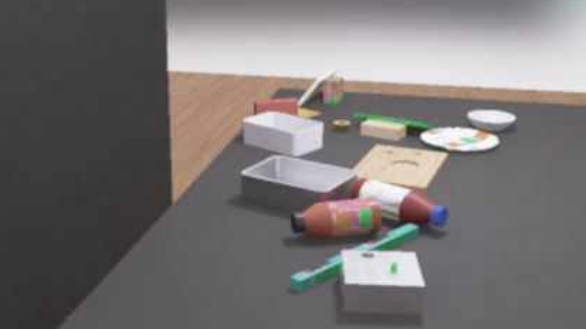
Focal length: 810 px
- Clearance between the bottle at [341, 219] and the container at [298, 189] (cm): 3 centimeters
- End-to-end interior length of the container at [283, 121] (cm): 14 centimeters
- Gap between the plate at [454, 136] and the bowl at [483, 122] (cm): 2 centimeters
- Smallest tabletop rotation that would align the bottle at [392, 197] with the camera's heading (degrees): 50°
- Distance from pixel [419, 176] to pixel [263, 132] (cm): 33 centimeters
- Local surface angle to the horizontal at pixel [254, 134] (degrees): 90°
